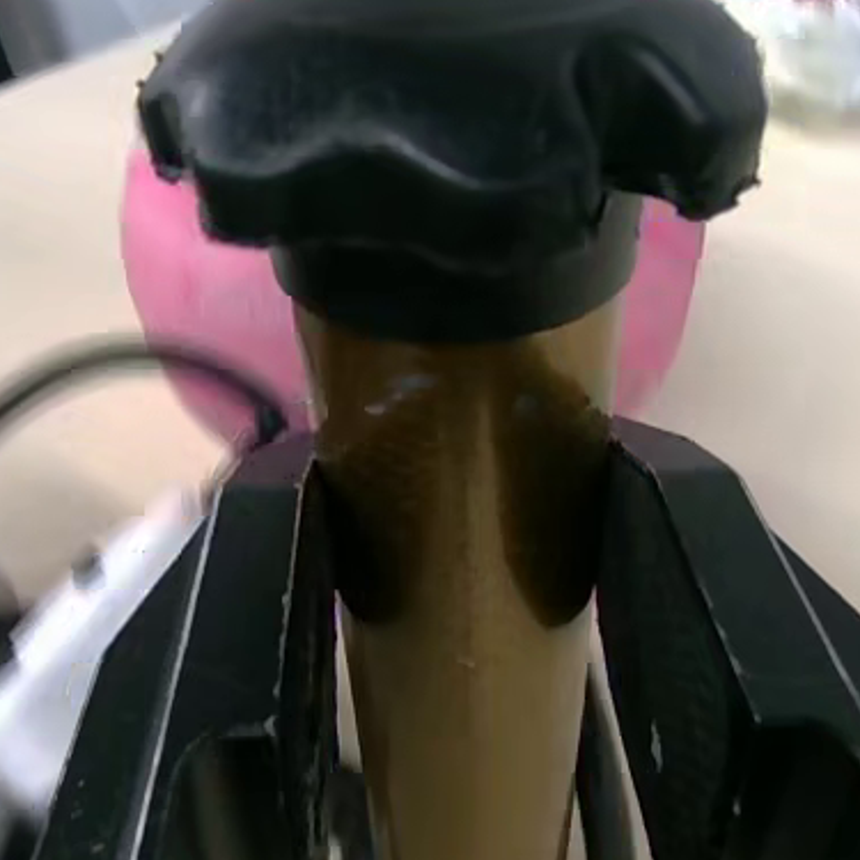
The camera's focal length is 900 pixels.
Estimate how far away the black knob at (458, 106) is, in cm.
6.5
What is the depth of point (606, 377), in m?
0.079
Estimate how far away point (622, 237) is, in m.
0.069
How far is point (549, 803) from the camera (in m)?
0.110
